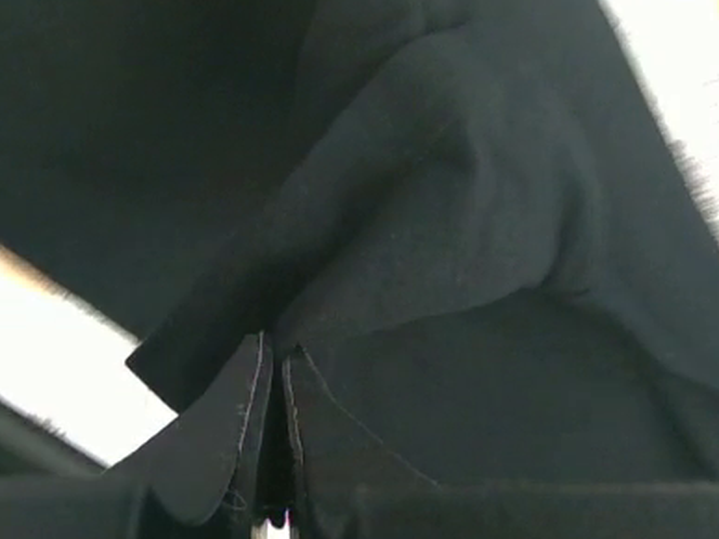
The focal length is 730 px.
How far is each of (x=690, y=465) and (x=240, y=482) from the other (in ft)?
1.344

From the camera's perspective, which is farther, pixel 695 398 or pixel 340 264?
pixel 695 398

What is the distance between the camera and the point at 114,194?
0.857ft

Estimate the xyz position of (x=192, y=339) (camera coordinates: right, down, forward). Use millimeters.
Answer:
(-42, 17, 179)

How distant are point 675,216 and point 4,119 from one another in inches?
11.93

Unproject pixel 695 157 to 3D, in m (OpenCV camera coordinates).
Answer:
(0.164, -0.055, 0.376)

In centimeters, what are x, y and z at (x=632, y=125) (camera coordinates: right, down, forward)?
(12.1, -6.4, 33.9)

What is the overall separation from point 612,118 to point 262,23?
0.530ft

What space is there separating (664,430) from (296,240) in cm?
29.9

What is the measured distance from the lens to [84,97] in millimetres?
246

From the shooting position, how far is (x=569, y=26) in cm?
30.7

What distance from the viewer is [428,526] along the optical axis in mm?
33

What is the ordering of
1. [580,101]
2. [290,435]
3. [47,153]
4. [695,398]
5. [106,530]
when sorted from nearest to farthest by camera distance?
[106,530]
[290,435]
[47,153]
[580,101]
[695,398]

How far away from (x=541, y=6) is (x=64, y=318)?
22.5cm

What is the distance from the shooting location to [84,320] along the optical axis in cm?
27.4

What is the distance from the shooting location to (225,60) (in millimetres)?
262

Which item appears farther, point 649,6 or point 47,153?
point 649,6

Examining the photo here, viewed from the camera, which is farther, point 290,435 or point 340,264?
point 340,264

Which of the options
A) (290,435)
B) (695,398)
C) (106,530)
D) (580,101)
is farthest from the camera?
(695,398)

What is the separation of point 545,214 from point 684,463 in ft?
0.719

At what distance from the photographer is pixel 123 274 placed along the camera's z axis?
272 mm

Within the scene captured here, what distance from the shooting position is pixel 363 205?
20.9 cm

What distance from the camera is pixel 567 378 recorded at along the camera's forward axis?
37.0 cm
